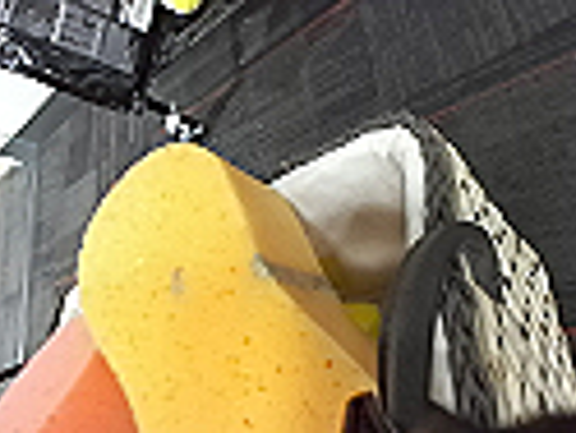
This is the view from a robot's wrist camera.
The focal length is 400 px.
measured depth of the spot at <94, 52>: 67.7 cm.
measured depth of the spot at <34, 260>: 157.8 cm.
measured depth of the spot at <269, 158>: 80.8 cm.
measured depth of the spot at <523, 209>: 48.4 cm.
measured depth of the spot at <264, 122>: 83.3 cm.
